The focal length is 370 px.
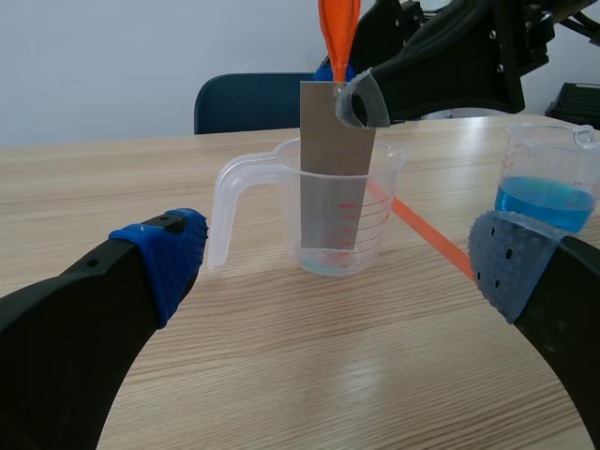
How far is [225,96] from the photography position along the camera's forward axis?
0.69 metres

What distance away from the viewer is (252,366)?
0.20 meters

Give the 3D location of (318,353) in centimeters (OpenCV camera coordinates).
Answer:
(0.9, 7.1, 21.3)

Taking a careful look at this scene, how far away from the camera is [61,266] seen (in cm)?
27.9

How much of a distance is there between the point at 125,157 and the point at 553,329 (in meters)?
0.53

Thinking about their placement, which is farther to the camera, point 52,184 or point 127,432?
point 52,184

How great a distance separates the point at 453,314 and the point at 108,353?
0.22 meters

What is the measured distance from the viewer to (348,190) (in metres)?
0.23

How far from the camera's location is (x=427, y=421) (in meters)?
0.18

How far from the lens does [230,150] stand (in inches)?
21.22

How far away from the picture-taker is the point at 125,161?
0.49 metres

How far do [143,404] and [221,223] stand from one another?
0.12 meters

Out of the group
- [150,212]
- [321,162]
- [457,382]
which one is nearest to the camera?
[457,382]

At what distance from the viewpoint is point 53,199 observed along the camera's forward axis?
1.256ft

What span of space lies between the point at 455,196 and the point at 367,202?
0.718ft

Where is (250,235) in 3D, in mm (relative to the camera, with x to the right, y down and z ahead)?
(-47, 4, 329)

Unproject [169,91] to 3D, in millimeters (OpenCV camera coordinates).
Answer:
(-321, -336, 877)

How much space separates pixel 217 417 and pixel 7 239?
0.26 m

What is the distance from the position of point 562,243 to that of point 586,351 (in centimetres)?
2.3

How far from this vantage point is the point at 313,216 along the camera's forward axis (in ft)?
0.80

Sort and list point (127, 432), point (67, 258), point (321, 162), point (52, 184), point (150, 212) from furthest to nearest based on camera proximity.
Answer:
point (52, 184)
point (150, 212)
point (67, 258)
point (321, 162)
point (127, 432)

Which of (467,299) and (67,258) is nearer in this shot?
(467,299)
